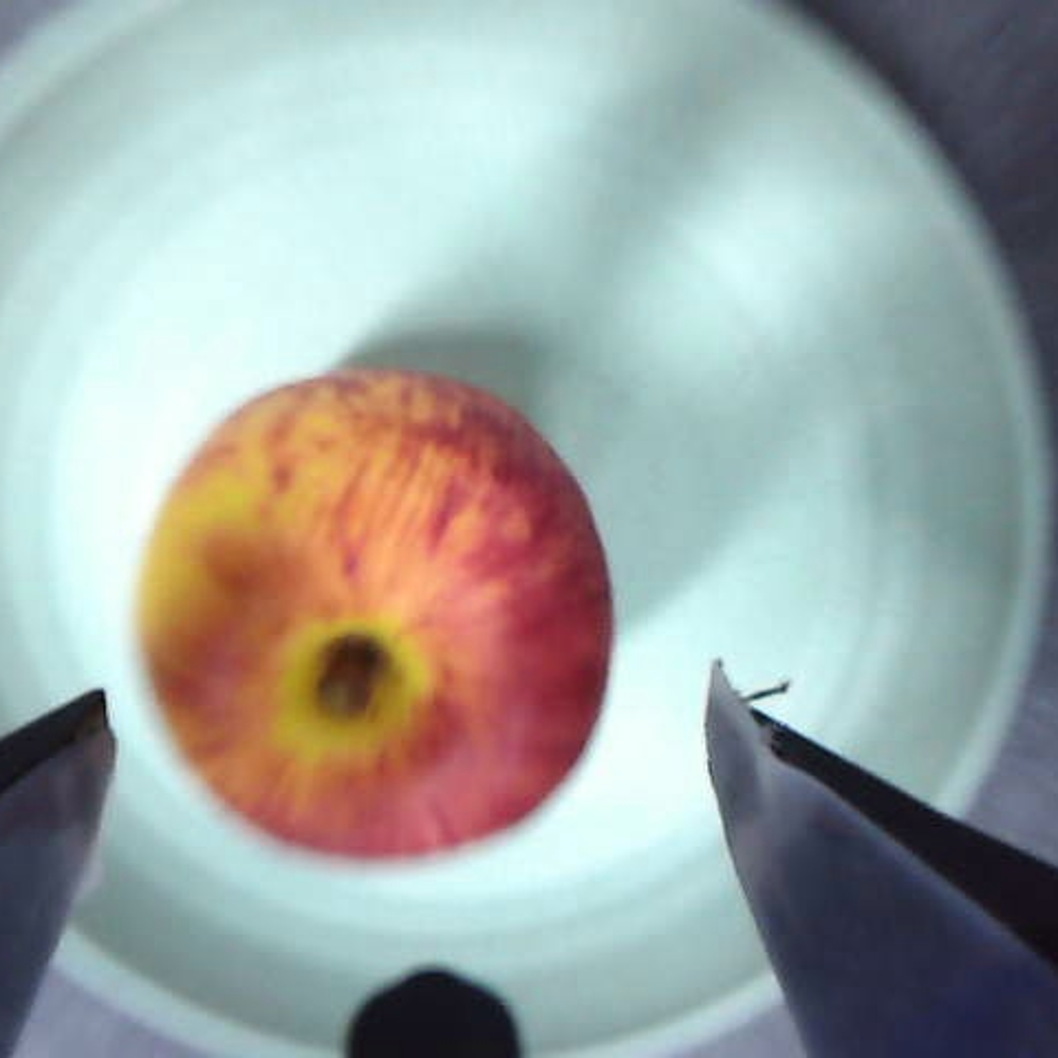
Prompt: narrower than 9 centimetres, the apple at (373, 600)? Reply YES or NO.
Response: YES

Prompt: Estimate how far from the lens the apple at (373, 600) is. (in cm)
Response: approx. 12.0 centimetres

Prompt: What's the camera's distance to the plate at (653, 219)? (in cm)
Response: approx. 16.9 centimetres

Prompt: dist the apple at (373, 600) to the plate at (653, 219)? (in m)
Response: approx. 0.090 metres

